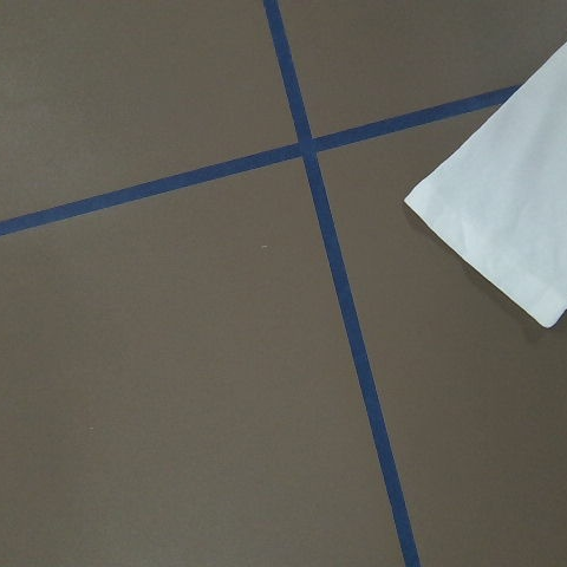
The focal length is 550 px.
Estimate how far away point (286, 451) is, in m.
0.38
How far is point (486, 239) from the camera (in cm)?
37.3
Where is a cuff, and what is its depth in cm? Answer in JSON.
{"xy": [490, 251], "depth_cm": 37.2}
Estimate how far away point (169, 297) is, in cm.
38.2
